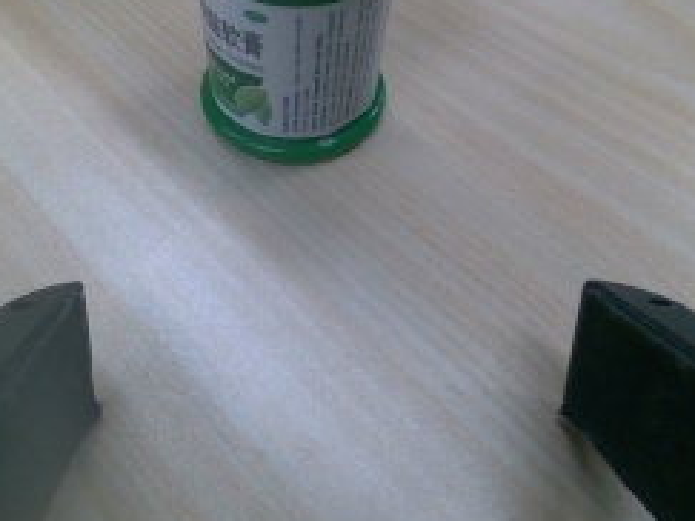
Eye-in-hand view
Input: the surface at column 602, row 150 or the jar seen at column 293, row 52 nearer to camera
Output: the jar seen at column 293, row 52
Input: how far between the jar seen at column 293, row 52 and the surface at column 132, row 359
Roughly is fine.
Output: 6 cm
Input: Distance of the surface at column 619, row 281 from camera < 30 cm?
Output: yes
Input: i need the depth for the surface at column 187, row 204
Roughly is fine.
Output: 12 cm
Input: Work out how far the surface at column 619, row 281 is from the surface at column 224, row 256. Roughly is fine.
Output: 7 cm
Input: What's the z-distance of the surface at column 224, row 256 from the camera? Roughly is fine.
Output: 12 cm
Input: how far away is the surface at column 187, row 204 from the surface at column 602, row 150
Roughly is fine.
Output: 9 cm
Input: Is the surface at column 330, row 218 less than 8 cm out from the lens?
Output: no
